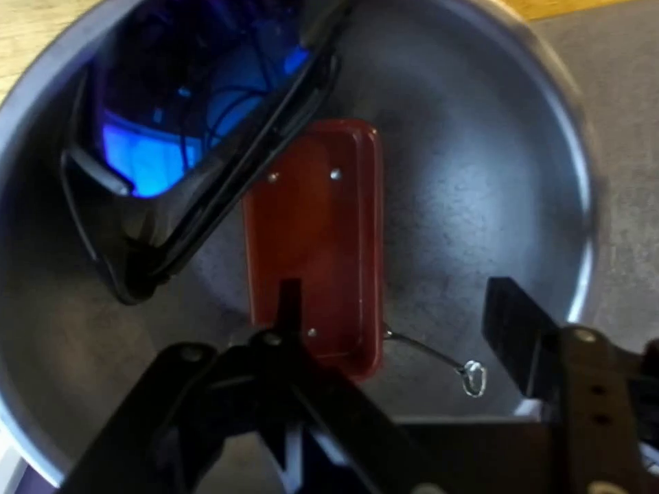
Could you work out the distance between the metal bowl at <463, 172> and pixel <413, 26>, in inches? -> 2.7
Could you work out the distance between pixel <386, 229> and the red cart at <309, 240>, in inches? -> 1.6
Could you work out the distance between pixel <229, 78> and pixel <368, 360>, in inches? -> 5.2
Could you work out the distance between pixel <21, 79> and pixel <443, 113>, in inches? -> 5.5
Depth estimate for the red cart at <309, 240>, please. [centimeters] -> 20.1
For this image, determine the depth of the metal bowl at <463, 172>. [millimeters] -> 206
